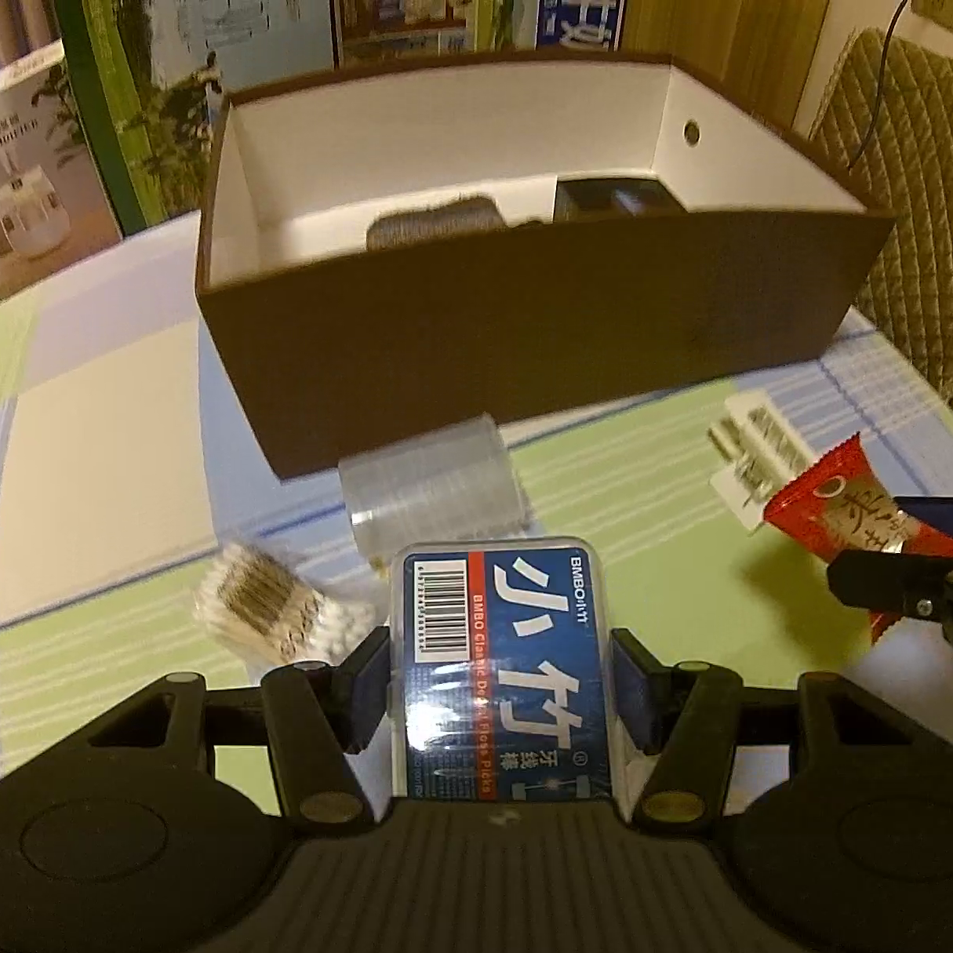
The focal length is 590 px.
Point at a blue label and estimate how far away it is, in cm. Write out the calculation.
Position in the image: (503, 649)
Edge pixels: (405, 678), (602, 670)
Size in pixels = √((602 - 405)² + (678 - 670)²) = 197 px
Actual size ≈ 4.6 cm
Distance from the camera = focal length · actual size / size in pixels = 590 · 4.6 / 197 = 13.8 cm
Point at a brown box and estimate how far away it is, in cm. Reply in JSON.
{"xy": [346, 348], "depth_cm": 21.3}
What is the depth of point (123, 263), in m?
0.365
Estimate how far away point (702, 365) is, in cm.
30.3
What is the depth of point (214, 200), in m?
0.216
